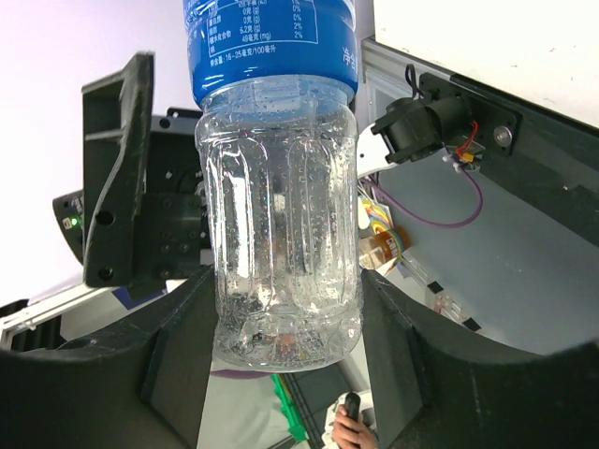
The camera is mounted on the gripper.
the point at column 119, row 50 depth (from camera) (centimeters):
57.9
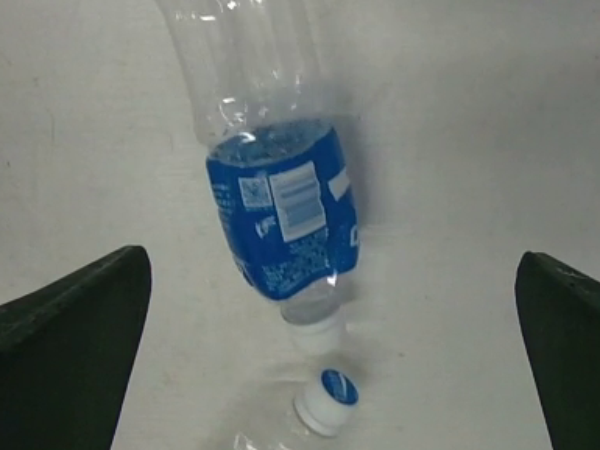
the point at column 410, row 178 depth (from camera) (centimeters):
31.9
